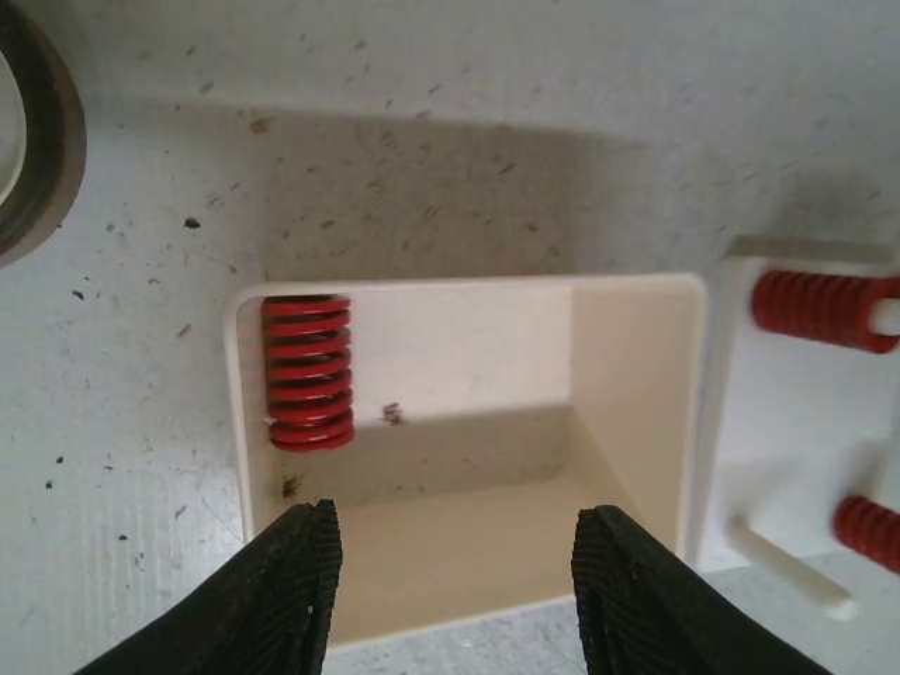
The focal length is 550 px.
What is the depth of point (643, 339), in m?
0.205
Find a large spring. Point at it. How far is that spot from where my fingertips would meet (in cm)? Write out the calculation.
Where the fingertips would meet: pixel (463, 536), depth ≈ 9.5 cm
Large spring: pixel (823, 308), depth ≈ 22.1 cm
Forward = object depth - fingertip depth = 22.1 - 9.5 = 12.6 cm
Right of the fingertips ≈ 14.8 cm
Down from the fingertips ≈ -4.8 cm
Distance = √(forward² + right² + down²) = √(12.6² + 14.8² + (-4.8)²) = 20.0 cm
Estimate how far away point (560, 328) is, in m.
0.240
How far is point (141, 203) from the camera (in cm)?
18.5
